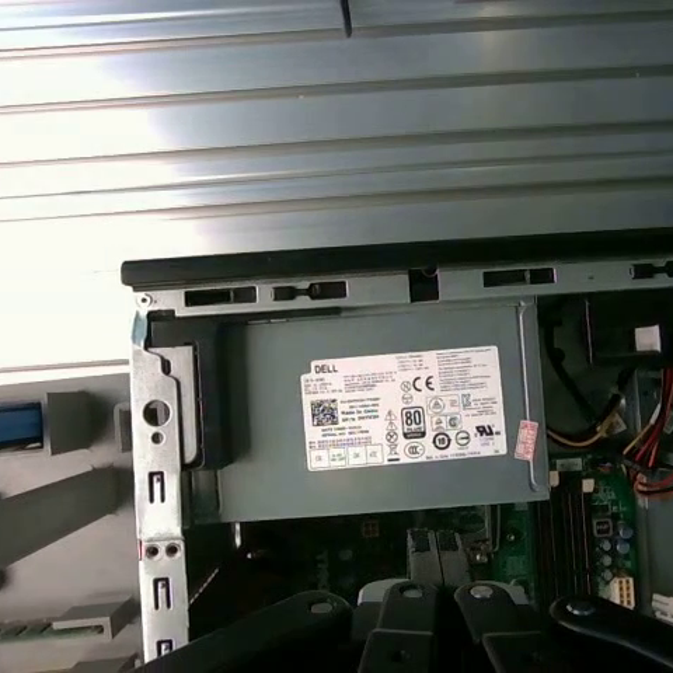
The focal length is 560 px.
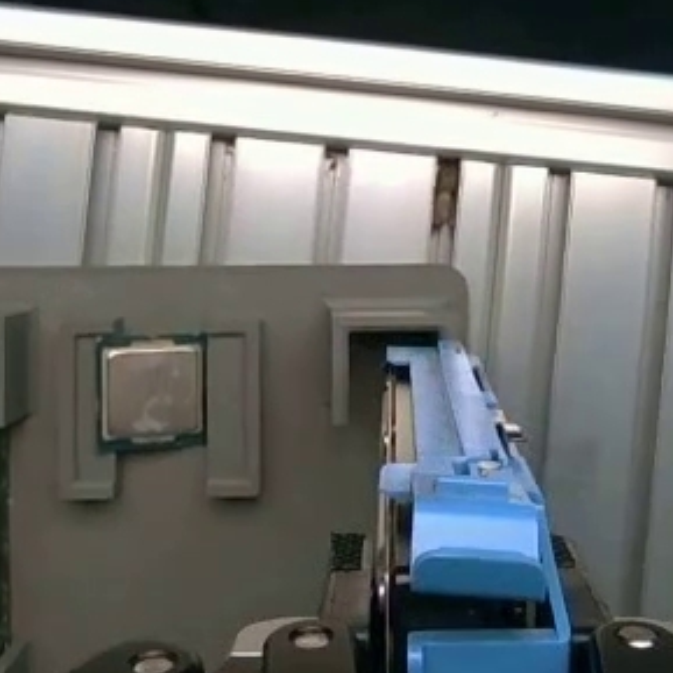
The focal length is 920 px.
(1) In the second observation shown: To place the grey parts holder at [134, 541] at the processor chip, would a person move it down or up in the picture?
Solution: Up.
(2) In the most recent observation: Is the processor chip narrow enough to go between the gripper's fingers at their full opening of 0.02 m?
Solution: No.
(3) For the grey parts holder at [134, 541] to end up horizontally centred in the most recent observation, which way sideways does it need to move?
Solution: Right.
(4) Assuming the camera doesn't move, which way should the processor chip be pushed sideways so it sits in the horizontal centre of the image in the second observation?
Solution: Right.
